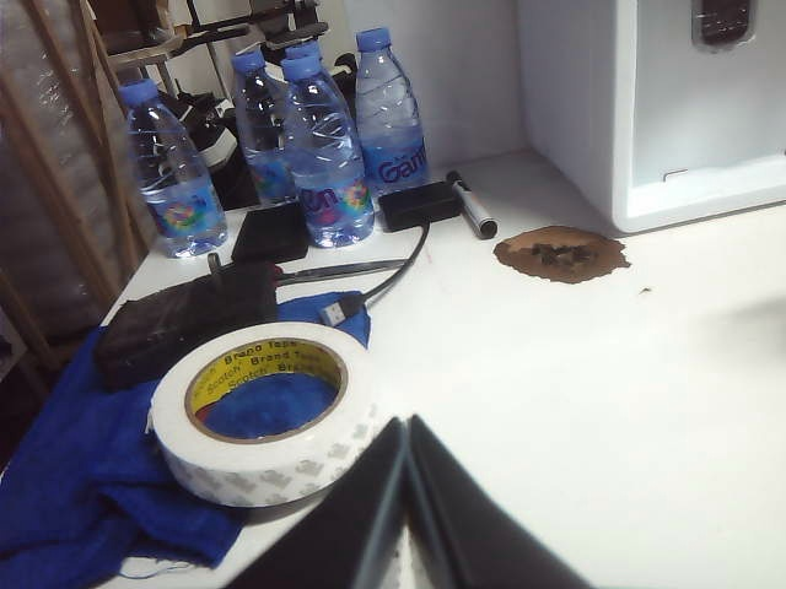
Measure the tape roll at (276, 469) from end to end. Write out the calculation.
Real span ≈ 11.0 cm
Edge pixels: (156, 433), (371, 398)
Apparent span = sqrt((371 - 156)^2 + (433 - 398)^2) = 218 px
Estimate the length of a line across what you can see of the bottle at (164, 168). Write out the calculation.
Real span ≈ 6.0 cm
Edge pixels: (138, 178), (198, 156)
Apparent span = sqrt((198 - 138)^2 + (178 - 156)^2) = 64 px
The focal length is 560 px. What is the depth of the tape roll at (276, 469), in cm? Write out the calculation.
Depth = focal length * real span / apparent span = 560 * 11.0 / 218 = 28.3 cm
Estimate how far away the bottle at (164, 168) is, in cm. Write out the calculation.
Depth = focal length * real span / apparent span = 560 * 6.0 / 64 = 52.5 cm
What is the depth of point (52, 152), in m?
1.775
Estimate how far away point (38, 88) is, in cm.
178.6
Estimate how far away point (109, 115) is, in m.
2.222
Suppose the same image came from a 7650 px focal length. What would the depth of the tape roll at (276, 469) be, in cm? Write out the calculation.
Depth = focal length * real span / apparent span = 7650 * 11.0 / 218 = 386.0 cm
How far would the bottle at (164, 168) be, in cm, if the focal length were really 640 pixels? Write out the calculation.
Depth = focal length * real span / apparent span = 640 * 6.0 / 64 = 60.0 cm
